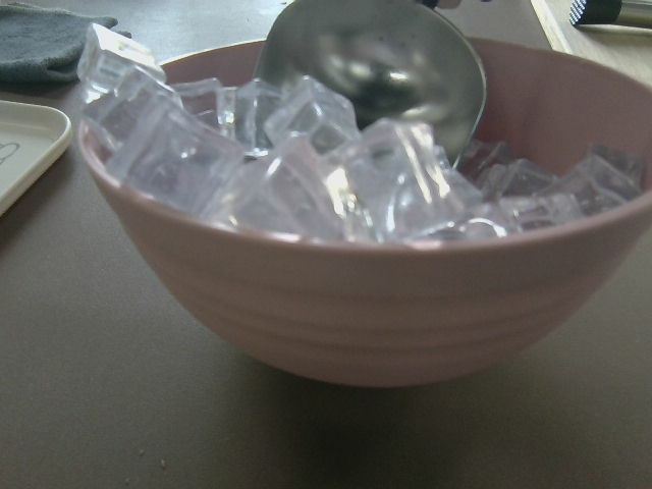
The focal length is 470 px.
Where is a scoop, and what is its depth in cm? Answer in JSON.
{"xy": [390, 55], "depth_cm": 22.5}
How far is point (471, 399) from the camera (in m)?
0.201
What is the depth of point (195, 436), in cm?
18.6
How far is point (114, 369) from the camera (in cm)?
20.5
